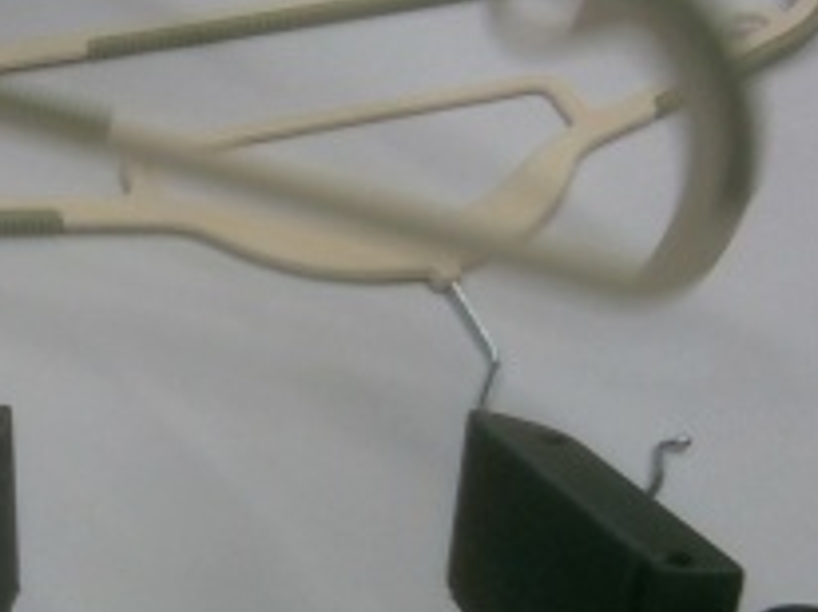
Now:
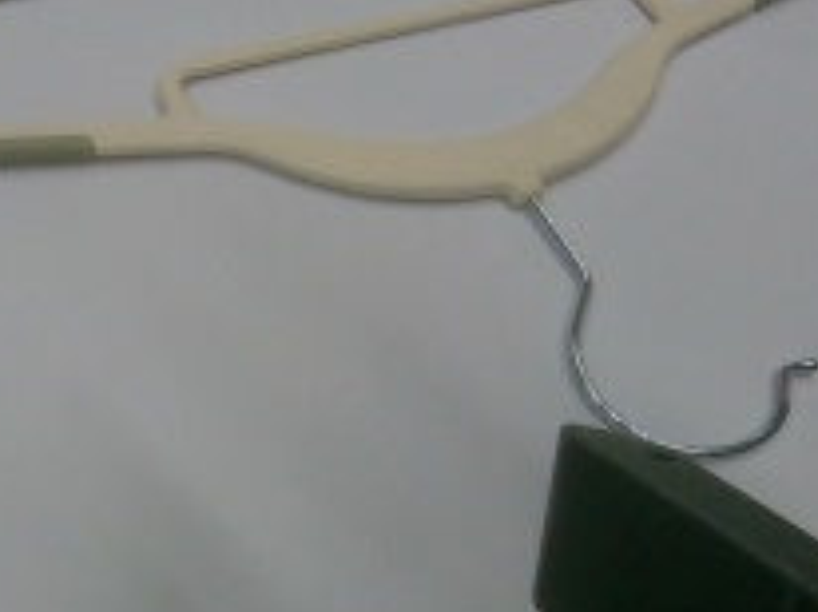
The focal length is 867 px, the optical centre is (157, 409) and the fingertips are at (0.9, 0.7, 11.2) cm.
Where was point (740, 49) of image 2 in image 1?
[642, 153]
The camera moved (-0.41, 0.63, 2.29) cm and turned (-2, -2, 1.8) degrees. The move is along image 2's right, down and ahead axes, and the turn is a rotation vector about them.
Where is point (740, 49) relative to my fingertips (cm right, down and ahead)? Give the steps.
Match in image 1: (642, 153)
Lens distortion: small
Corrected for the turn = (642, 153) rotated by (2, 2, -1.8) degrees = (679, 98)
Shift in x = 679 − 740 = -61 px
Pixels from centre = 679 − 157 = 522 px
Depth = (focal length × move right − pixels from centre × move ahead) ÷ shift = (867 × (-0.41) − 522 × 2.29) ÷ (-61) = (-355.47 − 1195.38) ÷ (-61) = -1550.85 ÷ (-61) = 25.4 cm
Right of the camera ≈ 17.3 cm
Down from the camera ≈ -10.6 cm
Offset = (right, down, depth) − fingertips = (17.3, -10.6, 25.4) − (0.9, 0.7, 11.2) = (16.4, -11.3, 14.2) cm
Between the fingers? no
